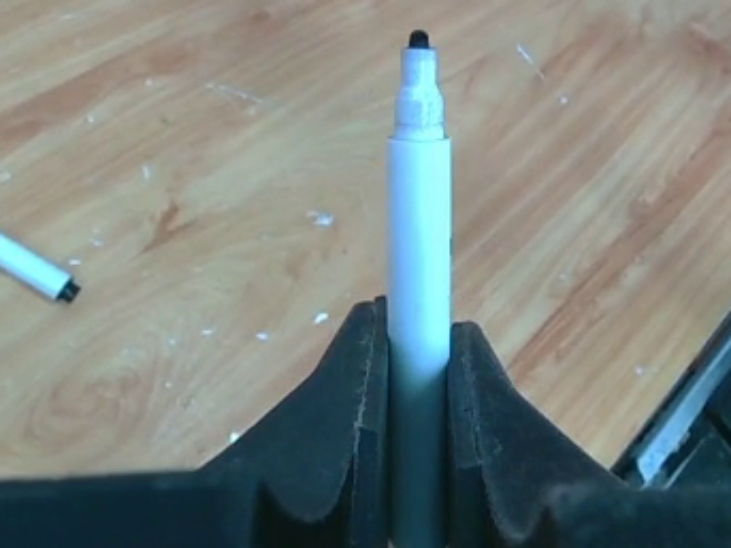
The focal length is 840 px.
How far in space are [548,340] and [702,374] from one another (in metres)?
0.097

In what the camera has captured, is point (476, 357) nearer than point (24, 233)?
Yes

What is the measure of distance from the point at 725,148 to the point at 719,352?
130mm

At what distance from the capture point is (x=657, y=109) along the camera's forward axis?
46.3 centimetres

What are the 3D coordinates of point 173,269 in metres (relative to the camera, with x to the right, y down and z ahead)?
(-0.073, -0.002, 0.327)

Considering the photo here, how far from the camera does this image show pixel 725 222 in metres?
0.459

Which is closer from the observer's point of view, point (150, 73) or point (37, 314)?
point (37, 314)

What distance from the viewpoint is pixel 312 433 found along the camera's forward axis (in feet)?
0.304

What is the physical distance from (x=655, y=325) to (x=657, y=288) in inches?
0.79

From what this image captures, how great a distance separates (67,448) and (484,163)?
0.224m

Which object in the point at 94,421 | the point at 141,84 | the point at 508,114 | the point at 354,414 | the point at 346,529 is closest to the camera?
the point at 346,529

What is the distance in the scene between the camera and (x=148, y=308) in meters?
0.318

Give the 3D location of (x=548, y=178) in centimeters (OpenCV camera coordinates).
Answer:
(9.3, -4.9, 41.6)

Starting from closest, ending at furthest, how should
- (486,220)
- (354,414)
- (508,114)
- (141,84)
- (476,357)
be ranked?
(354,414) → (476,357) → (141,84) → (486,220) → (508,114)

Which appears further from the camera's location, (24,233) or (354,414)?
(24,233)

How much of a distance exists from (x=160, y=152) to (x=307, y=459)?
0.273 metres

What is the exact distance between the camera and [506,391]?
0.105 meters

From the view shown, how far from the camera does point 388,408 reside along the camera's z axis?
119 millimetres

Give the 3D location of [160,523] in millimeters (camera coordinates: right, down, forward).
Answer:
(-9, 11, 37)

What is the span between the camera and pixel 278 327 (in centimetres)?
33.7

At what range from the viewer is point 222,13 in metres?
0.368

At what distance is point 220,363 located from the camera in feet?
1.060

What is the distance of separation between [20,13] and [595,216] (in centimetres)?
27.9
